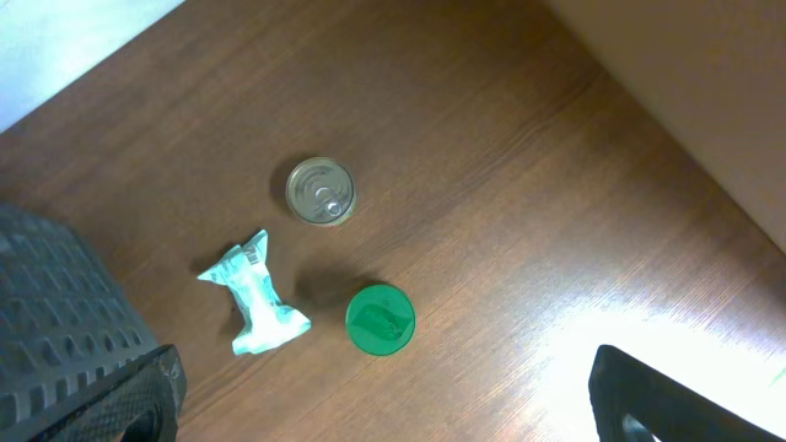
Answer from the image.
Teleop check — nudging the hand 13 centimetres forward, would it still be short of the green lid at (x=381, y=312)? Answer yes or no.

Yes

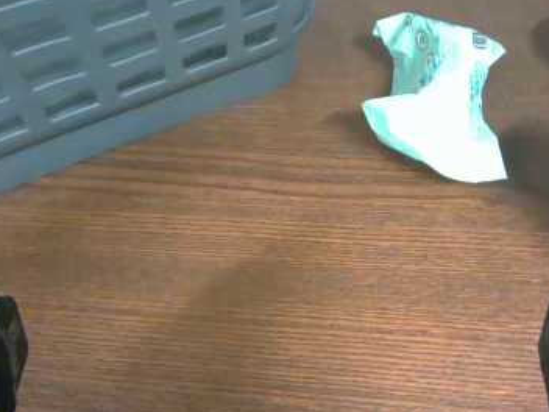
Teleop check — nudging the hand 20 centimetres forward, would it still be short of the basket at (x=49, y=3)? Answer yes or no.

No

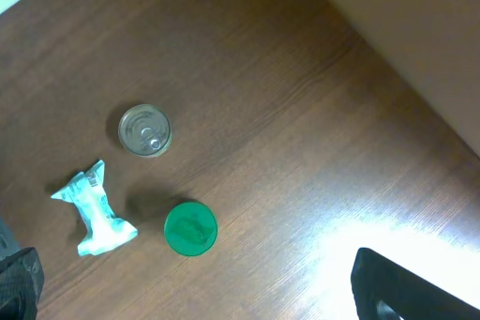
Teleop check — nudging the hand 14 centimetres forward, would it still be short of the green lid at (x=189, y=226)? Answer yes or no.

Yes

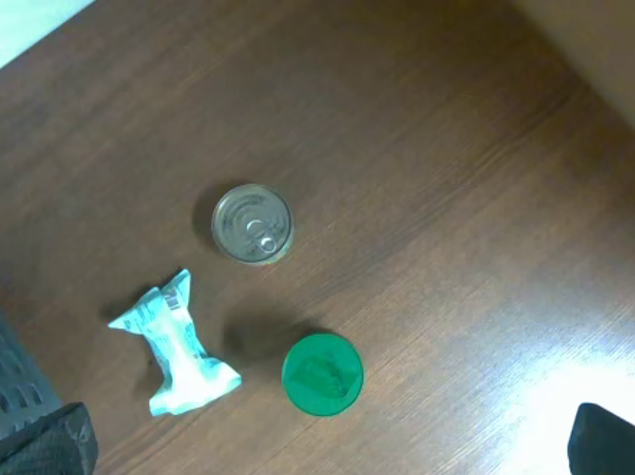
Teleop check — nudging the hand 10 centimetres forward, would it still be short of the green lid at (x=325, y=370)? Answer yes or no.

Yes

